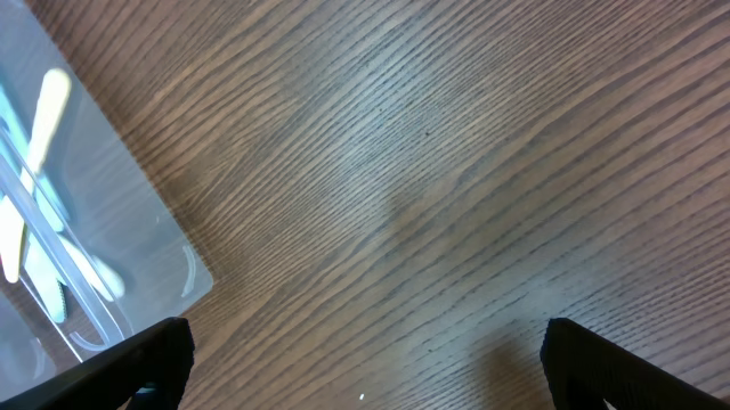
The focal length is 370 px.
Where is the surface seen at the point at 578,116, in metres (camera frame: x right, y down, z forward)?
(0.121, -0.049, 0.205)

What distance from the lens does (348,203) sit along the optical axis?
242mm

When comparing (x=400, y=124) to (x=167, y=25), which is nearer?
(x=400, y=124)

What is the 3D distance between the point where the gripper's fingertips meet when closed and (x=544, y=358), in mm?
48

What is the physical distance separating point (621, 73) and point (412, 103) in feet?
0.37

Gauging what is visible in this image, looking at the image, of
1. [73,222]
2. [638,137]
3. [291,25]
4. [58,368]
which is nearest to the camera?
[638,137]

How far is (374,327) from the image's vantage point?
251mm

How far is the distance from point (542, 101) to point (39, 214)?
14.65 inches

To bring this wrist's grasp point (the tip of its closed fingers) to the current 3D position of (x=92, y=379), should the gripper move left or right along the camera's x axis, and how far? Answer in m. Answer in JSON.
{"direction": "left", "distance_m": 0.046}

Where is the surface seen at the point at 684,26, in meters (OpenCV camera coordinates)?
(0.166, -0.091, 0.188)

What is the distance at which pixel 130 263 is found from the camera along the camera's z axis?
28.8 centimetres

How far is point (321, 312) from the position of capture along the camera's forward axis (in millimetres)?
258

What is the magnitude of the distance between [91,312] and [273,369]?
0.16 metres

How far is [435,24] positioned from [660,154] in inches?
5.66

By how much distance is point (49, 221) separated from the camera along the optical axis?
0.29m

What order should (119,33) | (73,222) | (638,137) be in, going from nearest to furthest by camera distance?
1. (638,137)
2. (119,33)
3. (73,222)

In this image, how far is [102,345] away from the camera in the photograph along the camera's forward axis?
307mm

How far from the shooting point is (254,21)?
0.779 ft

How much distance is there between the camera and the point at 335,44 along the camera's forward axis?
0.749 ft

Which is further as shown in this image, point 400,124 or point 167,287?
point 167,287

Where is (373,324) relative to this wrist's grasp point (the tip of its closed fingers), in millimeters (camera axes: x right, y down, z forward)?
(8, 47, 156)

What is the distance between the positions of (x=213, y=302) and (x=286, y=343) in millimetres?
64

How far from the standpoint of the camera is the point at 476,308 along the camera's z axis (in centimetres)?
23.4

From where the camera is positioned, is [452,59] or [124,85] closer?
[452,59]

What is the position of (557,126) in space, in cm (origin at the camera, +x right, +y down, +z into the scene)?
(11.1, -4.3, 20.8)

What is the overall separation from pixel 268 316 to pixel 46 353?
0.22m

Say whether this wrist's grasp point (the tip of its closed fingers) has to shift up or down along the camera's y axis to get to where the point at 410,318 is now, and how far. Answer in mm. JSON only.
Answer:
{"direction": "down", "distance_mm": 41}
